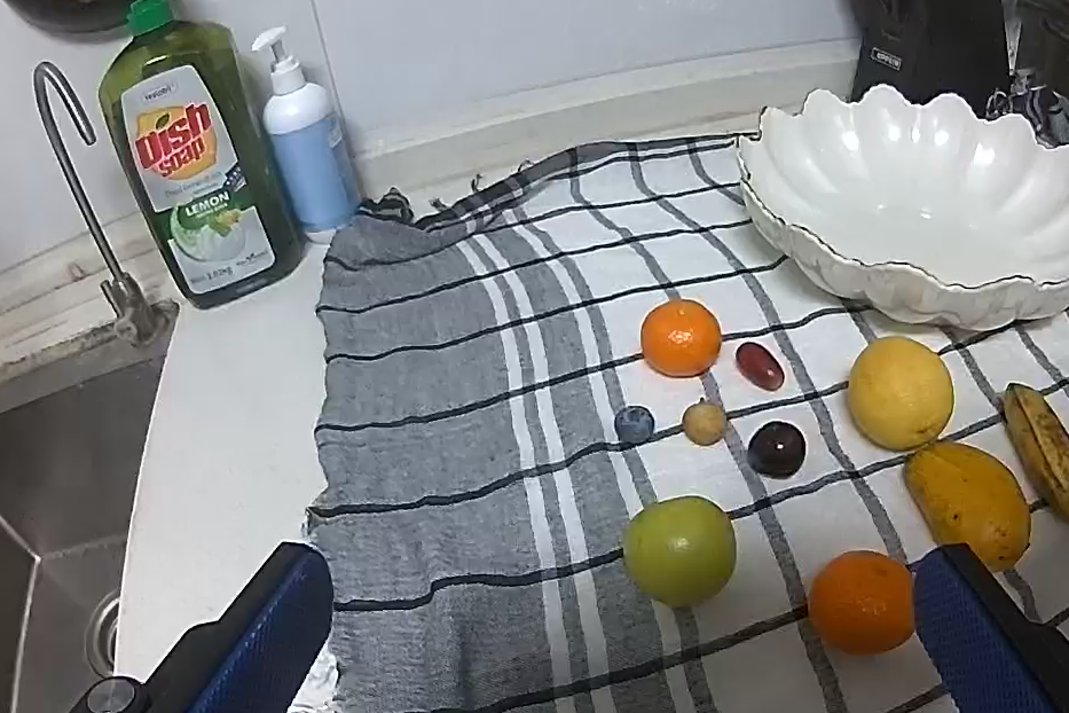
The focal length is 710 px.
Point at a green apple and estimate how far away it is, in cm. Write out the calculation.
Position in the image: (677, 543)
Edges: (624, 564), (734, 542)
Size in the image = sqrt((734 - 624)**2 + (564 - 542)**2) = 112 px
True size ~ 4.7 cm
Distance from the camera = focal length * true size / size in the image = 710 * 4.7 / 112 = 29.8 cm
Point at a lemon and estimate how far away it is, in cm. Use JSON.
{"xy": [901, 393], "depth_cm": 32.8}
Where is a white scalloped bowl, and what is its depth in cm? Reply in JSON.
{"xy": [932, 212], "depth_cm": 51.8}
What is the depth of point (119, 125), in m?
0.39
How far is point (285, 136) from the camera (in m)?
0.49
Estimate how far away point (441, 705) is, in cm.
26.2
